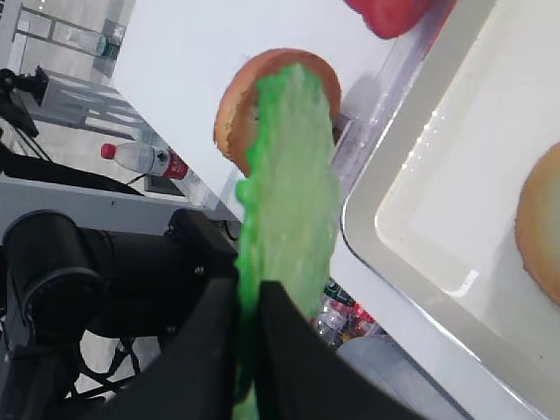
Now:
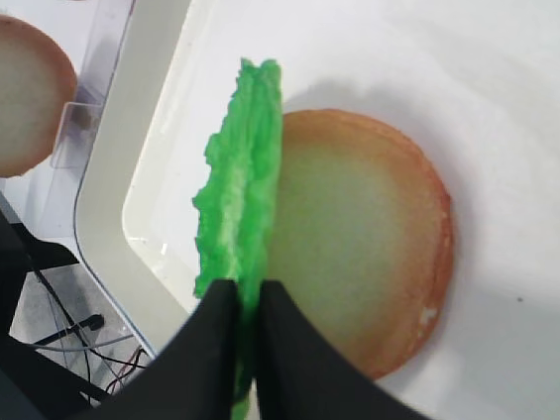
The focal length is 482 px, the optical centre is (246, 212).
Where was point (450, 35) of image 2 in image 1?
out of view
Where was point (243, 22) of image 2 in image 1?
[534, 55]
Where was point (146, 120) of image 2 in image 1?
[414, 136]
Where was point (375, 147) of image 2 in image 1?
out of view
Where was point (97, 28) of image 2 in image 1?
[357, 66]
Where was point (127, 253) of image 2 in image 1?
[382, 248]
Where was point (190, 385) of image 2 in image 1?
on the gripper
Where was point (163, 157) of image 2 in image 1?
[429, 167]
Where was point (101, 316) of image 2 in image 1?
hidden
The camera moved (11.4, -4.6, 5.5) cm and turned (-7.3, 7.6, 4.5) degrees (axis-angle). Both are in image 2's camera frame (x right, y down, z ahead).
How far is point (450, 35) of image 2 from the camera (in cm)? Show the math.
Same point in image 1: out of view, so can't triangulate
Estimated depth ≈ 15.9 cm
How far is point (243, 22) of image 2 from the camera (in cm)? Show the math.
Same point in image 1: (534, 55)
Lens distortion: small
With the camera's turn undone = (534, 55) rotated by (7.3, -7.6, -4.5) degrees = (450, -23)
Shift in x = 450 − 243 = 207 px
Pixels from centre = 450 − 246 = 204 px
Depth = (focal length × move right − pixels from centre × move ahead) ÷ shift = (482 × 11.4 − 204 × 5.5) ÷ 207 = (5494.8 − 1122) ÷ 207 = 4372.8 ÷ 207 = 21.1 cm
